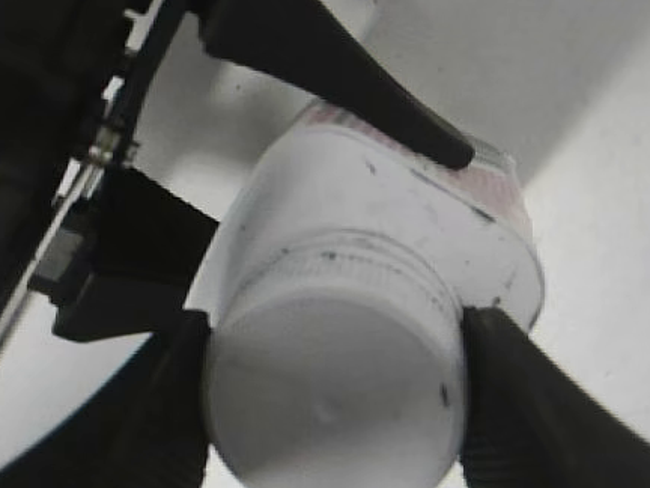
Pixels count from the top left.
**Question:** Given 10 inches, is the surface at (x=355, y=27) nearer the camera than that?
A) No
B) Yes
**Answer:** B) Yes

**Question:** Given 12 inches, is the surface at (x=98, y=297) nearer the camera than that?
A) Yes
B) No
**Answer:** A) Yes

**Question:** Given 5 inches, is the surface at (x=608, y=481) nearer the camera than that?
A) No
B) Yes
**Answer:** B) Yes

